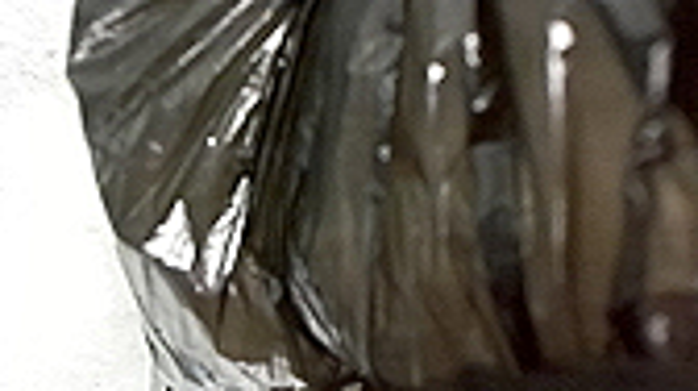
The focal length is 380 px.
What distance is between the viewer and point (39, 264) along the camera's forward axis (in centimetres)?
54.7

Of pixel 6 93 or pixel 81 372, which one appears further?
pixel 81 372

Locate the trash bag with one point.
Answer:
[342,189]

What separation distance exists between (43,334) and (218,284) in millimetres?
625

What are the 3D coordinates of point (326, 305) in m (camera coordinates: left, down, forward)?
(0.008, 0.038, 0.129)

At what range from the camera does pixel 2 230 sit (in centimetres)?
51.3

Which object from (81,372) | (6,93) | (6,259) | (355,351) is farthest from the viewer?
(81,372)

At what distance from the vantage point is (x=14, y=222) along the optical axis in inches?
20.29

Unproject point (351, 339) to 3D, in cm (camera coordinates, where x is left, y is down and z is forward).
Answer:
(-0.1, 4.8, 12.6)

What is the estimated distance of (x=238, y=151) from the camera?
0.147 m

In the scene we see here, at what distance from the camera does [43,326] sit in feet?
1.868

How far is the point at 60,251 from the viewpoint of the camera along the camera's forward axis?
1.820ft

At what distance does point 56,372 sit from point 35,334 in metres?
0.074

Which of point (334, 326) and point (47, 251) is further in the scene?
point (47, 251)

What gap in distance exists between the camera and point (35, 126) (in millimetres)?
479

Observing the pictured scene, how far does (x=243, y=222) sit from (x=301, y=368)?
0.058 metres

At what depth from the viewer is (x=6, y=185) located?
491 mm

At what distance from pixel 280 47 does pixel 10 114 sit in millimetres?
505
